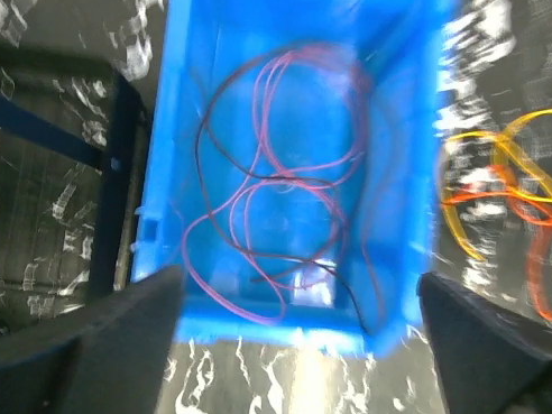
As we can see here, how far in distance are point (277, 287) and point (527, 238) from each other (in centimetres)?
21.3

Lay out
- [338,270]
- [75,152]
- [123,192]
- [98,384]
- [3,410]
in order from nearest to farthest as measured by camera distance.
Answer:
[3,410] < [98,384] < [75,152] < [123,192] < [338,270]

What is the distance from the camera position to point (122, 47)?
33.6 cm

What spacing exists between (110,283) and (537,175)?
34.4 cm

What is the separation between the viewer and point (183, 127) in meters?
0.249

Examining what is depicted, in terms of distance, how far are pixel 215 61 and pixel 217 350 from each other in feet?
0.710

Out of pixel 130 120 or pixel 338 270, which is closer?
pixel 130 120

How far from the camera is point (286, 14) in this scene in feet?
0.999

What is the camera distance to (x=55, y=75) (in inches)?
12.72

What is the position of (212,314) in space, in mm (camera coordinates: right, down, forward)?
(-40, 69, 281)

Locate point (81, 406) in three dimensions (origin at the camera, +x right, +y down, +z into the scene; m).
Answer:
(-0.038, 0.039, 0.085)

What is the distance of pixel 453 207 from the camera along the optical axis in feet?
1.136

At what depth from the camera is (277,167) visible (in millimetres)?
334

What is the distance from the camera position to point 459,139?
0.350 meters

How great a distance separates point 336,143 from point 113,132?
0.520 ft

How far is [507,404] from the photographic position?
0.267ft

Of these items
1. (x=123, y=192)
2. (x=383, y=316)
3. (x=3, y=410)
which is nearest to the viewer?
(x=3, y=410)

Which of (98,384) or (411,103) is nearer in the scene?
(98,384)

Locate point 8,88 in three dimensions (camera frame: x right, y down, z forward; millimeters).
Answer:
(-190, -85, 327)

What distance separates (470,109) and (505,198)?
79mm

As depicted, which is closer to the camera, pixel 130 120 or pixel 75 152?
pixel 75 152

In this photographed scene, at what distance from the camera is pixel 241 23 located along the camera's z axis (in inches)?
12.78

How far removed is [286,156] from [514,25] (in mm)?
227
